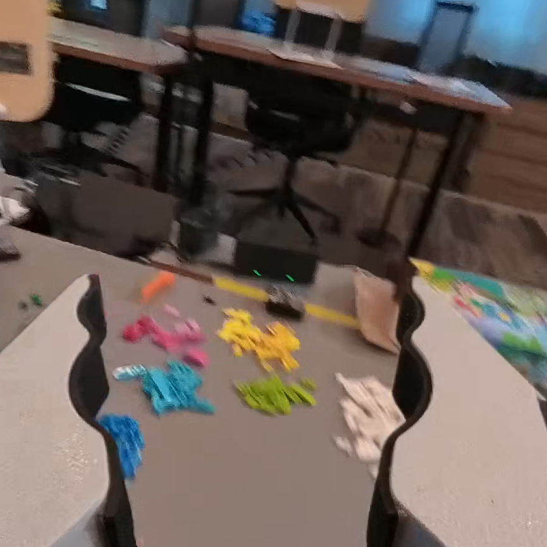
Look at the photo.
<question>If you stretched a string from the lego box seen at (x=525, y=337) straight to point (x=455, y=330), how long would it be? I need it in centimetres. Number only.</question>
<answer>60.9</answer>
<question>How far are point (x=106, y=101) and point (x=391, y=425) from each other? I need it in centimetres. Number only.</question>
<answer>247.2</answer>
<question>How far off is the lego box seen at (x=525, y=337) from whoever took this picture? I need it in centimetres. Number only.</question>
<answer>64.7</answer>
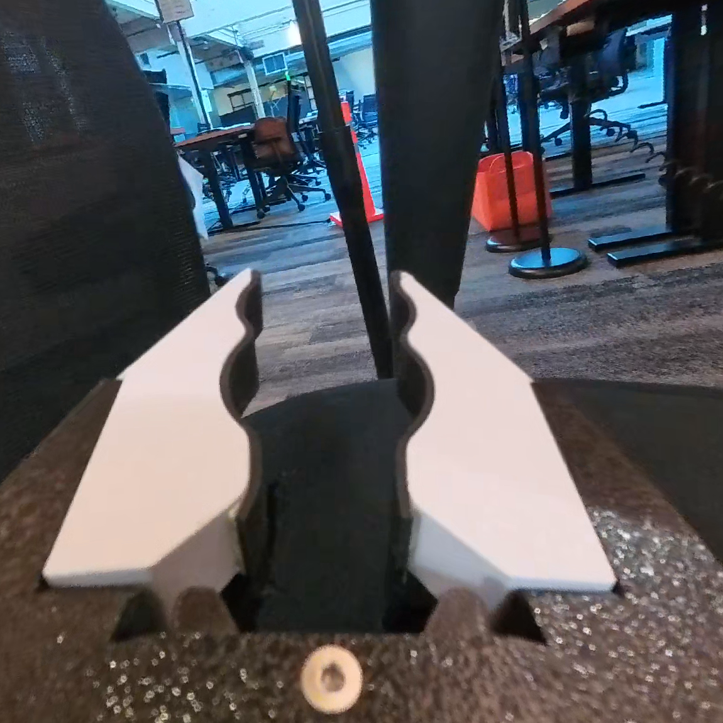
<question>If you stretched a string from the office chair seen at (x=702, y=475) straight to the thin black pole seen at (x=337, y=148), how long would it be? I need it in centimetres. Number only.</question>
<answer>43.6</answer>
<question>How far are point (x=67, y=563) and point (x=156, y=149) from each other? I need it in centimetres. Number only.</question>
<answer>23.6</answer>
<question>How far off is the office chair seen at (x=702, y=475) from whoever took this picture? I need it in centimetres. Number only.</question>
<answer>17.7</answer>
